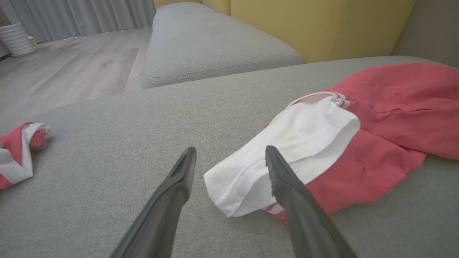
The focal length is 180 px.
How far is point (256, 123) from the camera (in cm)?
23.9
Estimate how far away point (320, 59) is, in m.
0.607
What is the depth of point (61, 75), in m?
1.466
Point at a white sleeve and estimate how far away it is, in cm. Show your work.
Position in the image: (297, 143)
Opposite edges: (219, 209), (343, 108)
Size in the image = sqrt((343 - 219)^2 + (209 - 108)^2) = 160 px
Physical size: about 12.5 cm
Distance from the camera = focal length * physical size / size in the image = 180 * 12.5 / 160 = 14.1 cm
